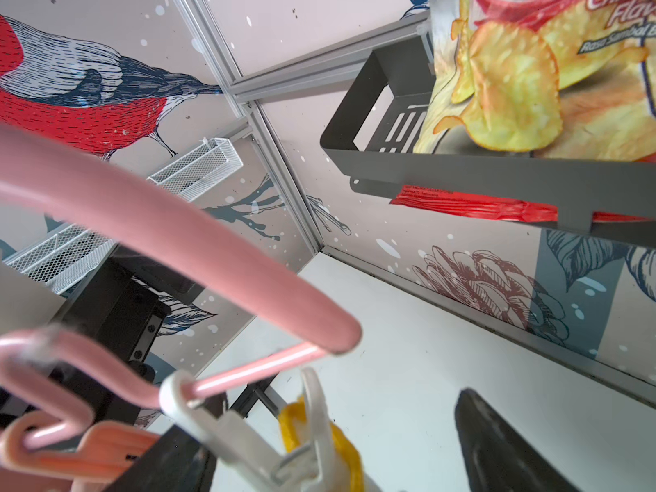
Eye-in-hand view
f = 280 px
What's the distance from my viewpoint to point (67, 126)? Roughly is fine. 46 centimeters
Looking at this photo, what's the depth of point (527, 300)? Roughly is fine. 43 centimeters
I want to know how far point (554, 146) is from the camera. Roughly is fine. 14 centimeters
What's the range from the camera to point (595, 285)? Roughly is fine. 34 centimeters
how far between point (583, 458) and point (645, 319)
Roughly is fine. 17 centimeters
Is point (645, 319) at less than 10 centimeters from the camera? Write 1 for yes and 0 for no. 0
